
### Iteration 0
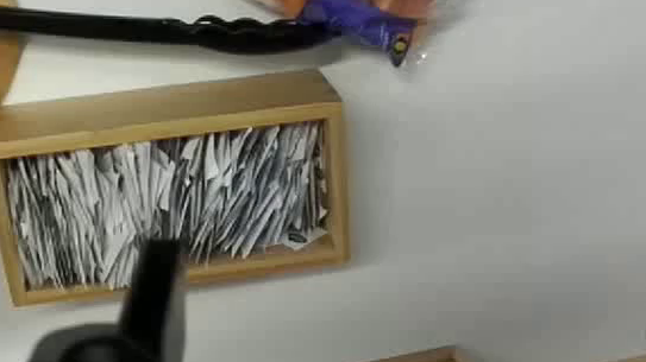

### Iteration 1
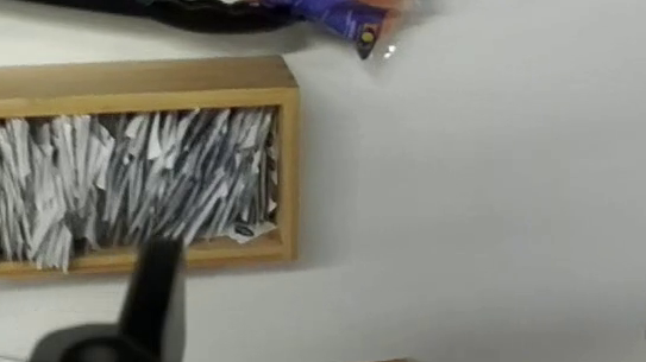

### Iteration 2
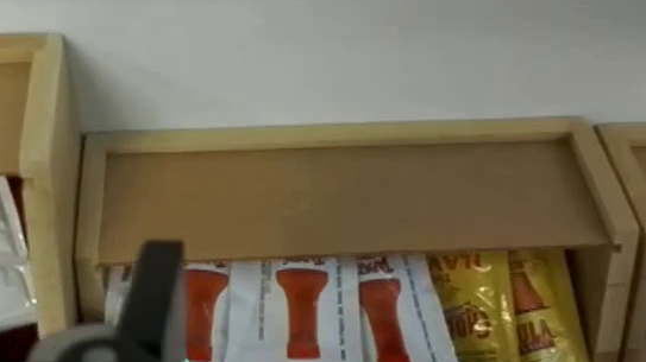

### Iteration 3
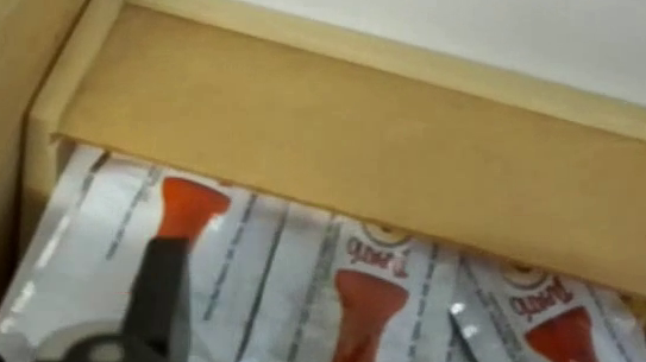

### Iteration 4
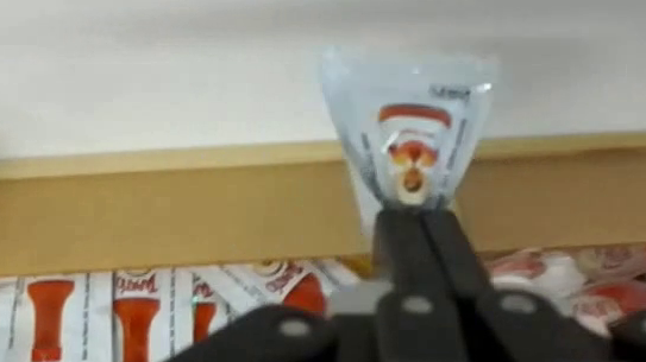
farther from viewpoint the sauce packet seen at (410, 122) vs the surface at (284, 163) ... The surface at (284, 163)
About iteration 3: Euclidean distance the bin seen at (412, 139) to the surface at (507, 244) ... 3.1 centimeters
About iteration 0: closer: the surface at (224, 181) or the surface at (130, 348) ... The surface at (130, 348)
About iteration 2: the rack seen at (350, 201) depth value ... 26.7 centimeters
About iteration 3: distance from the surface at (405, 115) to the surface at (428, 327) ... 4.8 centimeters
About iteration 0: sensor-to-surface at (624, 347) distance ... 60.4 centimeters
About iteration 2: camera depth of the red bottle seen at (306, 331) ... 24.5 centimeters
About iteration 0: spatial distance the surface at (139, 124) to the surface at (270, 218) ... 8.6 centimeters
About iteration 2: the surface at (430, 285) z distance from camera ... 26.4 centimeters
